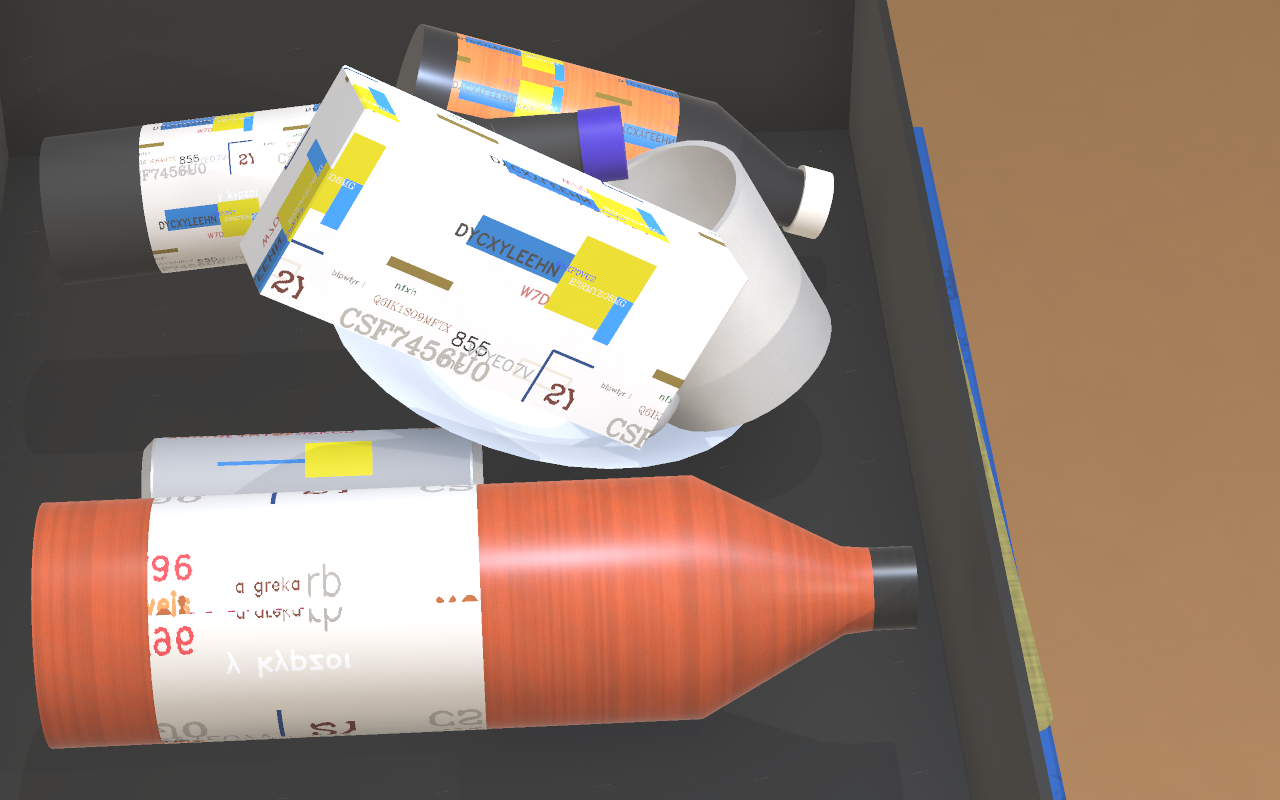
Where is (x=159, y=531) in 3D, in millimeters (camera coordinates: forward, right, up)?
(1211, -168, -46)

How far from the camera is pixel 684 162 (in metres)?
1.40

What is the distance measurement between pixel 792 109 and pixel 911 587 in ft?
1.41

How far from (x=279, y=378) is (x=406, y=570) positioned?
0.30 m

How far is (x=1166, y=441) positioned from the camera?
2605 millimetres

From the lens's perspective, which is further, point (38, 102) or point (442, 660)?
point (38, 102)

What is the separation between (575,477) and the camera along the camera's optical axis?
1433mm

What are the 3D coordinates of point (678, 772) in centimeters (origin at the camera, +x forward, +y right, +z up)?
(130.3, 1.4, -14.0)

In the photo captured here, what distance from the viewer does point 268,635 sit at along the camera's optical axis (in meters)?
1.20

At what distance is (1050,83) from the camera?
116.91 inches

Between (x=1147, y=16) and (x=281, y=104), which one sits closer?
(x=281, y=104)

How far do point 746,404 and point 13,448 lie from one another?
311 millimetres

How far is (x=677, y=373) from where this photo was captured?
1.31 meters

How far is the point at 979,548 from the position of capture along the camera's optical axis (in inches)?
49.20

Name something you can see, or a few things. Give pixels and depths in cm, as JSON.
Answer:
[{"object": "box", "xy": [490, 260], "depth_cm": 126.6}]

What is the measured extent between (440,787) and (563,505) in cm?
14.0

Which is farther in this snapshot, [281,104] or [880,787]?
[281,104]

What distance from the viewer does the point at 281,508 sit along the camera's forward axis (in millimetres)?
1222
